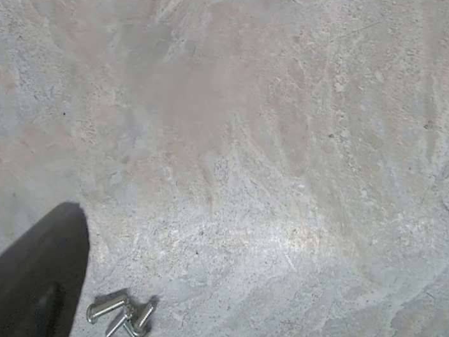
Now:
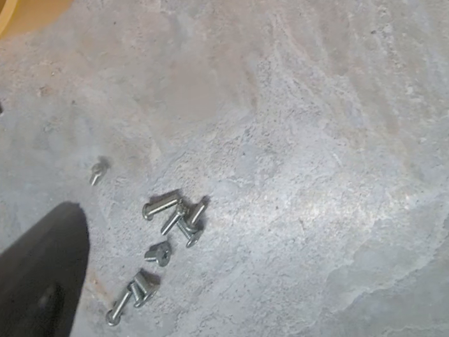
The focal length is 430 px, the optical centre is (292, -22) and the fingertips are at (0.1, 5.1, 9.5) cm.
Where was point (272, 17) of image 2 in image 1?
[232, 116]
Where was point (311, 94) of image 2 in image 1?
[268, 194]
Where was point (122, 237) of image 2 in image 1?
out of view
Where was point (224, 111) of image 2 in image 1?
[178, 209]
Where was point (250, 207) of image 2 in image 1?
[201, 307]
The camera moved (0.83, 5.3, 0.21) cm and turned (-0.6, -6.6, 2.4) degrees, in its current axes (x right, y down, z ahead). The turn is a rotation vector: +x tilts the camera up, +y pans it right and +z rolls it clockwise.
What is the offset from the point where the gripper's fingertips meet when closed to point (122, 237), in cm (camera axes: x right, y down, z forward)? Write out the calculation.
Same point in image 1: out of view, so can't triangulate
Depth by eye ~ 27.9 cm
Right of the camera ~ -11.0 cm
Down from the camera ~ 15.6 cm
From the fingertips = (right, down, depth) - fingertips = (-11.0, 15.6, 27.9) - (0.1, 5.1, 9.5) = (-11.1, 10.5, 18.4) cm
Between the fingers? no
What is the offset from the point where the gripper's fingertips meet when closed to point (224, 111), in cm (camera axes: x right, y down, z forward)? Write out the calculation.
Same point in image 1: (178, 209)
Lens distortion: small, but non-square pixels can throw off triangulation
Depth by eye ~ 26.4 cm
Right of the camera ~ -4.1 cm
Down from the camera ~ 7.6 cm
From the fingertips = (right, down, depth) - fingertips = (-4.1, 7.6, 26.4) - (0.1, 5.1, 9.5) = (-4.2, 2.5, 16.9) cm
Between the fingers? no
